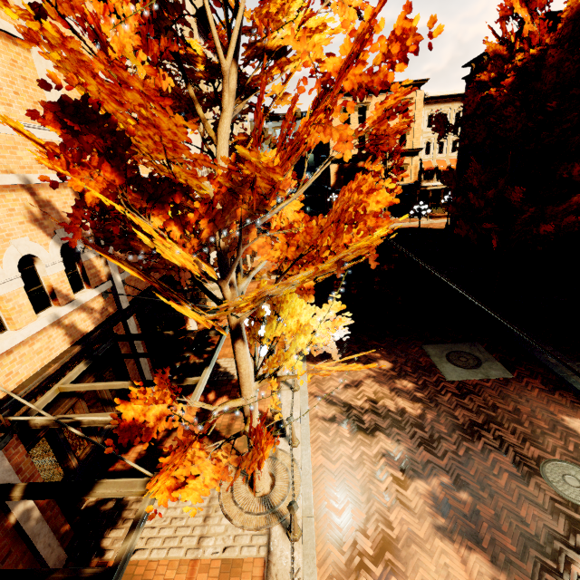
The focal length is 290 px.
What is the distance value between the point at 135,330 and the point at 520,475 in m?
9.97

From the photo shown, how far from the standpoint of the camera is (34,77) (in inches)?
224

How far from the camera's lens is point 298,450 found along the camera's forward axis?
23.5 ft

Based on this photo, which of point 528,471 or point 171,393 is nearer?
point 171,393

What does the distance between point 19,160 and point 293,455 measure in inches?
309

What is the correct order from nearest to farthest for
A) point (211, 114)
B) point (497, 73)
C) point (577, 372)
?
point (577, 372), point (497, 73), point (211, 114)

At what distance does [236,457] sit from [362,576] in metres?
3.32

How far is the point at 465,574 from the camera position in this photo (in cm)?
489

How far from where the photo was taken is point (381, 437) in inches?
295

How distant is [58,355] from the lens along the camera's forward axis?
5.75 m

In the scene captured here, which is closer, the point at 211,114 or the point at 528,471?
the point at 528,471

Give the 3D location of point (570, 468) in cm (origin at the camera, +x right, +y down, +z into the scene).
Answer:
(613, 391, 634)

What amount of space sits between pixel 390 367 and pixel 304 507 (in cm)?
550

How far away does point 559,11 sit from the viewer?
12.5m

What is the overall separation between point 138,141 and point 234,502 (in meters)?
6.83

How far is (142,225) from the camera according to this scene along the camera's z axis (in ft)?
9.27

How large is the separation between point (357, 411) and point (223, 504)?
163 inches

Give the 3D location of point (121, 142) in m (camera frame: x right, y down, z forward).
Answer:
(-1.39, -1.21, 2.39)

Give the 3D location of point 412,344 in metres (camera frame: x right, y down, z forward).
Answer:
(4.73, 2.11, 11.18)

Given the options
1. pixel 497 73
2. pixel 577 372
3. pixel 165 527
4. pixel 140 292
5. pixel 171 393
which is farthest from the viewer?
pixel 497 73

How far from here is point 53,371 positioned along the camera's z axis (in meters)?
5.43

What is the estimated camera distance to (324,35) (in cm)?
397

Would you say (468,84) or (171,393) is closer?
(171,393)
